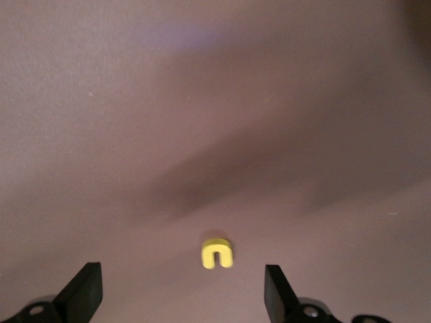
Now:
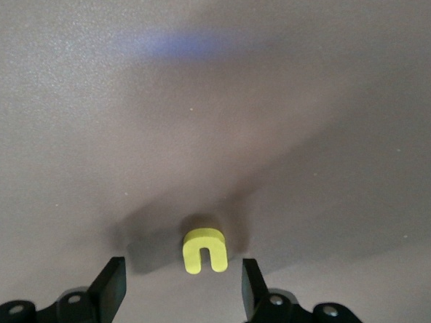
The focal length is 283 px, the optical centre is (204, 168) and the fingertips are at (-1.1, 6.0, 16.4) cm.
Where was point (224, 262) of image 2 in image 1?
[231, 260]
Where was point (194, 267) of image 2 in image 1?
[209, 264]
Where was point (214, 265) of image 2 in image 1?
[223, 263]
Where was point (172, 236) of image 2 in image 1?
[188, 243]
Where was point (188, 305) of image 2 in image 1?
[203, 290]
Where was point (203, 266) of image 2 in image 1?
[215, 264]
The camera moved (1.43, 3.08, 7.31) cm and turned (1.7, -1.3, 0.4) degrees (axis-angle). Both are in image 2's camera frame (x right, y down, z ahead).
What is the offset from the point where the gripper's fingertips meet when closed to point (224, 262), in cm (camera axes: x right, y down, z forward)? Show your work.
Same point in image 1: (231, 260)
Lens distortion: small, but the point shifts too little to triangulate reliably
Depth: about 14.6 cm
Right of the camera = (x - centre x) * depth / focal length = (224 - 204) * 14.6 / 283 = 1.0 cm
Down from the camera = (y - centre y) * depth / focal length = (262 - 168) * 14.6 / 283 = 4.8 cm
Offset = (right, down, depth) - fingertips = (1.0, 4.8, 14.6) - (-1.1, 6.0, 16.4) = (2.1, -1.2, -1.8) cm
If I closed now, would that point be between the fingertips? maybe
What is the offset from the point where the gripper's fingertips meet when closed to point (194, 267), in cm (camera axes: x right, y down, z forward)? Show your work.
Same point in image 1: (209, 264)
Lens distortion: small
Without the rotation = (209, 264) rotated by (-1.7, 1.3, -0.4) degrees = (216, 273)
Parallax in x = 216 - 194 = 22 px
Pixels from centre = 216 - 204 = 12 px
Depth = (focal length * move right - pixels from centre * move ahead) / parallax = (283 * 1.43 - 12 * 7.31) / 22 = (404.69 - 87.72) / 22 = 316.97 / 22 = 14.4 cm
Right of the camera = (x - centre x) * depth / focal length = (194 - 204) * 14.4 / 283 = -0.5 cm
Down from the camera = (y - centre y) * depth / focal length = (267 - 168) * 14.4 / 283 = 5.0 cm
Offset = (right, down, depth) - fingertips = (-0.5, 5.0, 14.4) - (-1.1, 6.0, 16.4) = (0.6, -1.0, -2.0) cm
If I closed now, would that point be between the fingertips? maybe
